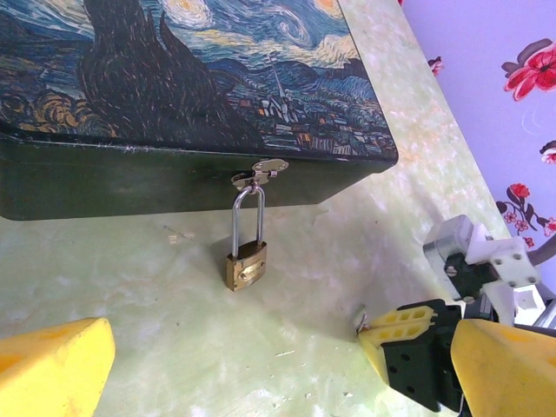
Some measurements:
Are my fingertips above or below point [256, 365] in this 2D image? Above
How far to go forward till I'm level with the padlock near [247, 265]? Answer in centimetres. 10.5 cm
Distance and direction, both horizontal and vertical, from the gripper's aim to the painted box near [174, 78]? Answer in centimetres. 5.2 cm to the left, then 4.8 cm up
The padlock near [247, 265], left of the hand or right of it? Left
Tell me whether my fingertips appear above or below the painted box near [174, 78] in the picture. Below
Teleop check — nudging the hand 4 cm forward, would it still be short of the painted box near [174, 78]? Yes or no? Yes
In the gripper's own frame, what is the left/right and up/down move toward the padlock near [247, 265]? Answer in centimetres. 2.3 cm to the left, then 6.7 cm down
